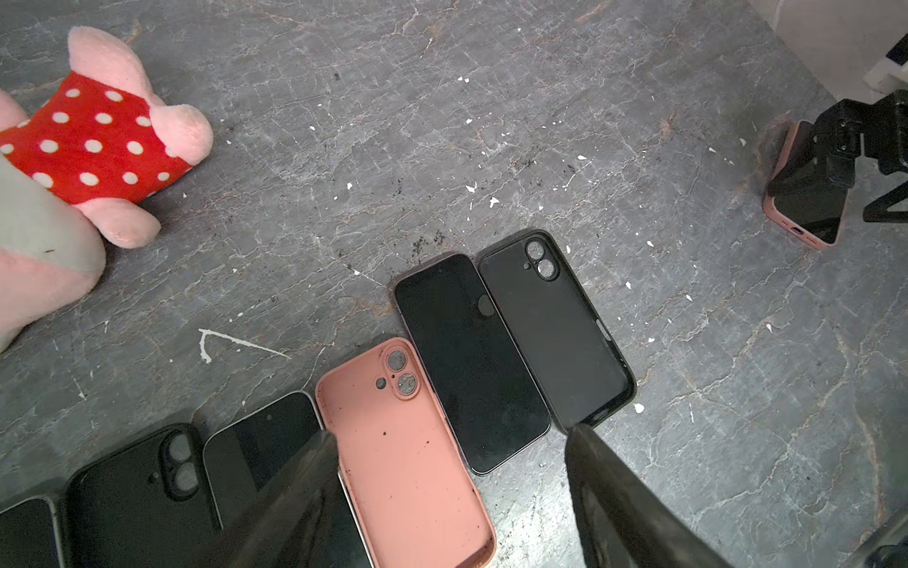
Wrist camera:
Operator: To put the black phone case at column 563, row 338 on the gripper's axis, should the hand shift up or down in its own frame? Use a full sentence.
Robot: In the gripper's own frame, pointing straight at the black phone case at column 563, row 338 requires the gripper to move down.
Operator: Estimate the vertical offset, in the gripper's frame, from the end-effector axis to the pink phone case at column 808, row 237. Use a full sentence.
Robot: The gripper's vertical error to the pink phone case at column 808, row 237, expressed in its own frame, is 1.2in down.
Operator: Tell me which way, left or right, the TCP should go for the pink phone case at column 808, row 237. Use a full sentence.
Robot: To grasp the pink phone case at column 808, row 237, the jaws have to slide right.
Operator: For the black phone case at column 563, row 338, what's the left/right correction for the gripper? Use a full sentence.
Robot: The left/right gap between the gripper fingers and the black phone case at column 563, row 338 measures 3.6in right.
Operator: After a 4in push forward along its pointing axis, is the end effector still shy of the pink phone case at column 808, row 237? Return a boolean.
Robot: true
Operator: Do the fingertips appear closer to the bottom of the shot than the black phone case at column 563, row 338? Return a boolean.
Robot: True.
